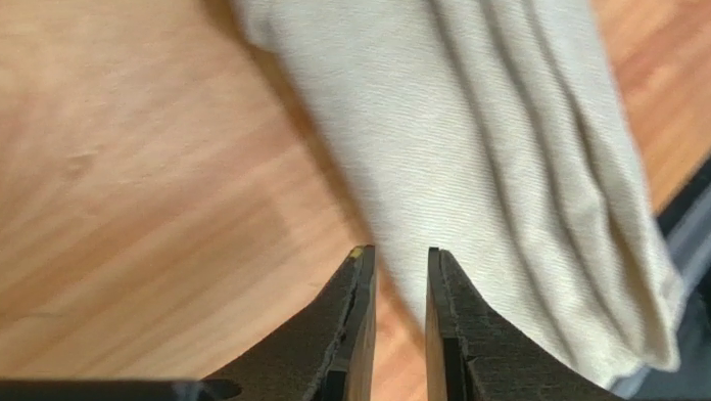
- Which has the lower depth value, the spot at (634,337) or the napkin @ (463,69)?
Options: the napkin @ (463,69) | the spot at (634,337)
- the napkin @ (463,69)
- Which has the lower depth value, the spot at (86,123) or the spot at (449,24)?
Options: the spot at (449,24) | the spot at (86,123)
- the spot at (86,123)
- Which has the lower depth value, the spot at (223,219) or the spot at (650,40)?
Options: the spot at (223,219) | the spot at (650,40)
- the spot at (223,219)
- Estimate depth: the spot at (268,87).
Options: 17 centimeters | 9 centimeters
- 17 centimeters
- I'm checking: the spot at (216,68) further than 10 centimeters from the camera?
Options: No | Yes
- Yes
- How far is the napkin @ (463,69) to the spot at (268,87)?
Options: 11 centimeters | 19 centimeters | 32 centimeters | 6 centimeters
- 6 centimeters
- Could you tell me how far apart the spot at (216,68) and the spot at (86,123) really are?
Options: 2 centimeters | 3 centimeters
- 3 centimeters
